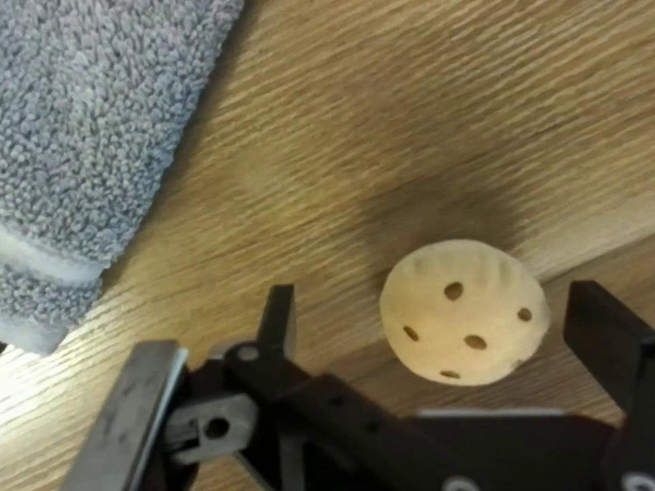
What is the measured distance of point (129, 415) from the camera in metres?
0.093

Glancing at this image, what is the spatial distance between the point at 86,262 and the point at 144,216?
2.4 centimetres

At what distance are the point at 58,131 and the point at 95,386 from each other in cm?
10.7

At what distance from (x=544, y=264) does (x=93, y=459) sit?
0.159 meters

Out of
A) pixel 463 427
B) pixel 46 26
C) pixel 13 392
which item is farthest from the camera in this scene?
pixel 13 392

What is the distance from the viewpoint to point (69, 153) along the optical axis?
6.33 inches

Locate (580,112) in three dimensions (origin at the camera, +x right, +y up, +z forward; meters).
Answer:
(0.085, 0.045, 0.164)

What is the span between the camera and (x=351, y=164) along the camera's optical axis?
17.3 centimetres

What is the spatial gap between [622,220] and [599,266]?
1.9cm

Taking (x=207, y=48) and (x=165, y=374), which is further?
(x=207, y=48)

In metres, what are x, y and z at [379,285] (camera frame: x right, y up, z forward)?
(0.020, -0.015, 0.188)

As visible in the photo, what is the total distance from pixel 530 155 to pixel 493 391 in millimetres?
97

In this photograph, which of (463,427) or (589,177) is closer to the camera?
(463,427)

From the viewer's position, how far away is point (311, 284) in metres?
0.189

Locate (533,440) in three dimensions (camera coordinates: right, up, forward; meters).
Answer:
(0.035, -0.033, 0.084)

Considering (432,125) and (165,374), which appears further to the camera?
(432,125)

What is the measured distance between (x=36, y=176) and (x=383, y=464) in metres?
0.143

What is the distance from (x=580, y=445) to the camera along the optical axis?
0.271 ft

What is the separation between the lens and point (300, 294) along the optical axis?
191 millimetres

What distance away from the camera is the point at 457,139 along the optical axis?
0.169 metres

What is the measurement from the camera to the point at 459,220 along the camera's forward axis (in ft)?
0.584

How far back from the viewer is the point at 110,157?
162 mm

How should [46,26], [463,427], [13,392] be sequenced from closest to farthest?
[463,427] → [46,26] → [13,392]
